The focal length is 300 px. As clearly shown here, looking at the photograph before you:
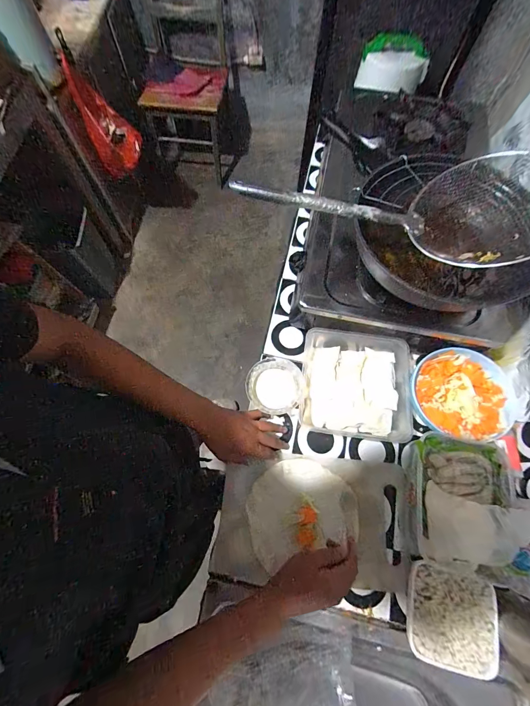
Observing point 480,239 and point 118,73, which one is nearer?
point 480,239

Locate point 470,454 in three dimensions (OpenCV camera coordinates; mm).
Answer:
(334, 165, 482)

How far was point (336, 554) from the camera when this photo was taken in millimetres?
428

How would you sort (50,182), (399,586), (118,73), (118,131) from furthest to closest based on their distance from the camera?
(118,73), (118,131), (50,182), (399,586)

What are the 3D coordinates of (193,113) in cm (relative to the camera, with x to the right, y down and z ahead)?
(-40.9, -136.4, 168.5)

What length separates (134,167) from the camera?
1.424 m

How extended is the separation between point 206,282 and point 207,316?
23.0cm

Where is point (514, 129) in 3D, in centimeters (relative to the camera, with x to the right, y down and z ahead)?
(66.8, -59.9, 79.3)

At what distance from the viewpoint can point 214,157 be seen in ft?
6.414

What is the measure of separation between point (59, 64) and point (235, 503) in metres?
1.508

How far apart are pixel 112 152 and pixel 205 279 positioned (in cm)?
71.0

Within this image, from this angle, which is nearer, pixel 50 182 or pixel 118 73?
pixel 50 182

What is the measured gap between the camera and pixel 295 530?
1.636 ft

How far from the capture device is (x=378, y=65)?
3.872 feet

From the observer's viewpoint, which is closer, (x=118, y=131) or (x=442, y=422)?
(x=442, y=422)

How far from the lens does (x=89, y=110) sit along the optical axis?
115.8cm

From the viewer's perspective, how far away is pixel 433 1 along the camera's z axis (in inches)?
41.10

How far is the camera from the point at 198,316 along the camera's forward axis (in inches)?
65.34

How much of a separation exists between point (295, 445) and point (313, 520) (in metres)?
0.127

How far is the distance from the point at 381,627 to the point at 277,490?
9.76 inches

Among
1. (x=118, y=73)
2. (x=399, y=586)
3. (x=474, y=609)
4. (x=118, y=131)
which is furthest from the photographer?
(x=118, y=73)

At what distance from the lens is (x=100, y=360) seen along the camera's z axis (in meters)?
0.419

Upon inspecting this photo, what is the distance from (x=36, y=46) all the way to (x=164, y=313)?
3.485 feet
